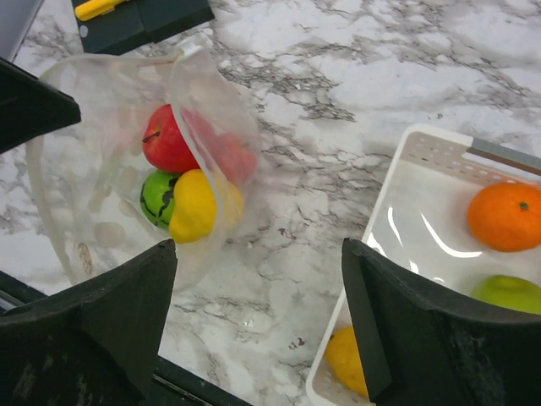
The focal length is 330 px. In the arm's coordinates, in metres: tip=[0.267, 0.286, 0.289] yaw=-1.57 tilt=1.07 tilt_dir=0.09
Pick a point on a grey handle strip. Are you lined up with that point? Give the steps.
Grey handle strip: pixel (483, 148)
Where the gripper would land if lowered straight down: (305, 263)
Error right in the picture ≈ 0.184 m
Error up in the picture ≈ 0.106 m
Picture right, in the arm's axes = (cos(yaw), sin(yaw)) = (cos(-1.57), sin(-1.57)) = (0.001, -1.000)
Picture up, in the arm's axes = (-sin(yaw), cos(yaw)) = (1.000, 0.001)
Move = error right × picture right + error up × picture up = 0.184 × (0.001, -1.000) + 0.106 × (1.000, 0.001) = (0.106, -0.184) m
New position = tip + move = (0.267, 0.286) + (0.106, -0.184) = (0.373, 0.102) m
Distance to move = √(0.106² + (-0.184)²) = 0.212 m
Lined up (within 0.02 m)? 0.212 ≥ 0.02, so no
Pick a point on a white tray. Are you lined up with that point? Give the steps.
White tray: pixel (416, 227)
Where the gripper would land if lowered straight down: (305, 263)
Error right in the picture ≈ 0.134 m
Error up in the picture ≈ 0.040 m
Picture right, in the arm's axes = (cos(yaw), sin(yaw)) = (cos(-1.57), sin(-1.57)) = (0.001, -1.000)
Picture up, in the arm's axes = (-sin(yaw), cos(yaw)) = (1.000, 0.001)
Move = error right × picture right + error up × picture up = 0.134 × (0.001, -1.000) + 0.040 × (1.000, 0.001) = (0.040, -0.134) m
New position = tip + move = (0.267, 0.286) + (0.040, -0.134) = (0.307, 0.152) m
Distance to move = √(0.040² + (-0.134)²) = 0.140 m
Lined up (within 0.02 m)? 0.140 ≥ 0.02, so no
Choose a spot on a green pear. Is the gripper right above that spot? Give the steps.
Green pear: pixel (510, 292)
Where the gripper would land if lowered straight down: (305, 263)
Error right in the picture ≈ 0.204 m
Error up in the picture ≈ -0.032 m
Picture right, in the arm's axes = (cos(yaw), sin(yaw)) = (cos(-1.57), sin(-1.57)) = (0.001, -1.000)
Picture up, in the arm's axes = (-sin(yaw), cos(yaw)) = (1.000, 0.001)
Move = error right × picture right + error up × picture up = 0.204 × (0.001, -1.000) + (-0.032) × (1.000, 0.001) = (-0.032, -0.204) m
New position = tip + move = (0.267, 0.286) + (-0.032, -0.204) = (0.235, 0.082) m
Distance to move = √((-0.032)² + (-0.204)²) = 0.206 m
Lined up (within 0.02 m)? 0.206 ≥ 0.02, so no
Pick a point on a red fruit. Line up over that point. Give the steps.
Red fruit: pixel (166, 150)
Where the gripper would land if lowered straight down: (305, 263)
Error right in the picture ≈ -0.126 m
Error up in the picture ≈ 0.111 m
Picture right, in the arm's axes = (cos(yaw), sin(yaw)) = (cos(-1.57), sin(-1.57)) = (0.001, -1.000)
Picture up, in the arm's axes = (-sin(yaw), cos(yaw)) = (1.000, 0.001)
Move = error right × picture right + error up × picture up = -0.126 × (0.001, -1.000) + 0.111 × (1.000, 0.001) = (0.111, 0.126) m
New position = tip + move = (0.267, 0.286) + (0.111, 0.126) = (0.378, 0.412) m
Distance to move = √(0.111² + 0.126²) = 0.168 m
Lined up to begin with (within 0.02 m)? 0.168 ≥ 0.02, so no
